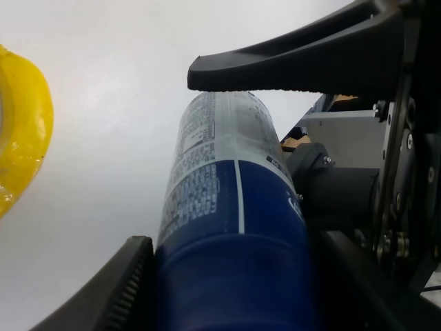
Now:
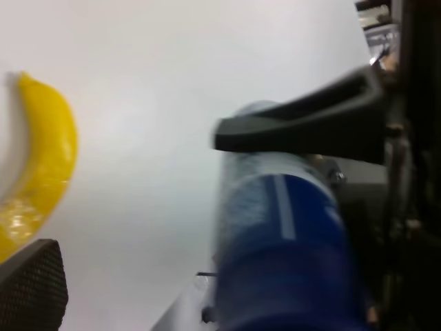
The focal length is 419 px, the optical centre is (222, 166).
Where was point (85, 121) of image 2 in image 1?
[62, 97]
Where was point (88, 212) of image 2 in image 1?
[64, 193]
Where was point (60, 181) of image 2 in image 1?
[33, 160]
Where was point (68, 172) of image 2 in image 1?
[42, 151]
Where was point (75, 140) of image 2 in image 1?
[50, 117]
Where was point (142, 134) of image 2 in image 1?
[123, 114]
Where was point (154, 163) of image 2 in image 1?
[136, 145]
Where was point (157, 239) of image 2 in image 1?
[137, 223]
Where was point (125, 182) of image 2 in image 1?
[104, 163]
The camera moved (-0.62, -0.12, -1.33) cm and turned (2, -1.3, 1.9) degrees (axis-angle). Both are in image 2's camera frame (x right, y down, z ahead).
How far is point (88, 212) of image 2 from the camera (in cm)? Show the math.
Match in image 1: (64, 193)
Lens distortion: small
With the camera's turn undone = (64, 193) rotated by (-2, 1.3, -1.9) degrees = (76, 212)
Parallax in x = 76 - 88 = -12 px
Pixels from centre = 76 - 222 = -146 px
Depth = (focal length * move right - pixels from centre * move ahead) / parallax = (419 * (-0.62) - (-146) * (-1.33)) / (-12) = (-259.78 - 194.18) / (-12) = -453.96 / (-12) = 37.8 cm
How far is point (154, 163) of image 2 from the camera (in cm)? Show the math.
Match in image 1: (136, 145)
Lens distortion: small
With the camera's turn undone = (136, 145) rotated by (-2, 1.3, -1.9) degrees = (146, 162)
Parallax in x = 146 - 154 = -8 px, too small to triangulate
Estimated depth: about 41.4 cm
